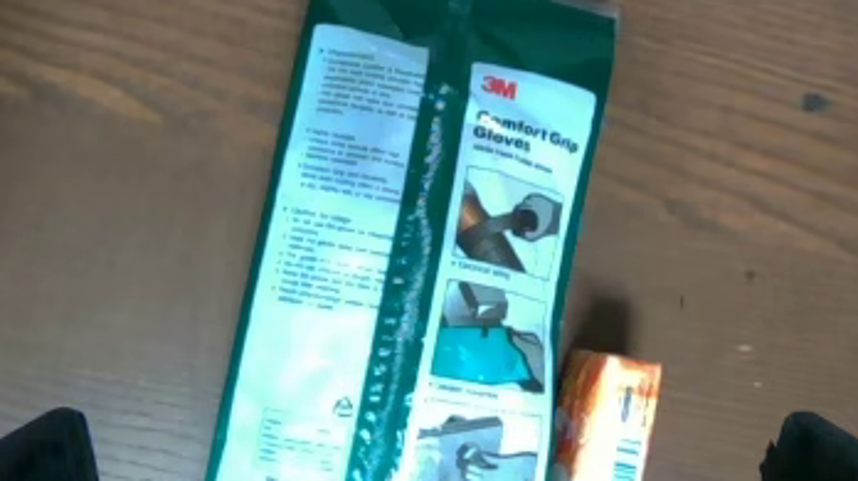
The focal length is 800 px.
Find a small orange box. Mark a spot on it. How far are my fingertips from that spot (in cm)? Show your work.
Where the fingertips would meet: at (417, 457), depth ≈ 9.5 cm
Small orange box: at (607, 383), depth ≈ 32.2 cm
Ahead = object depth − fingertip depth = 32.2 − 9.5 = 22.7 cm
Right of the fingertips ≈ 7.4 cm
Down from the fingertips ≈ 5.1 cm
Distance = √(ahead² + right² + down²) = √(22.7² + 7.4² + 5.1²) = 24.4 cm
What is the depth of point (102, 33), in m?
0.368
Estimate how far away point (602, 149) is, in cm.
39.1
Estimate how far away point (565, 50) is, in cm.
35.8
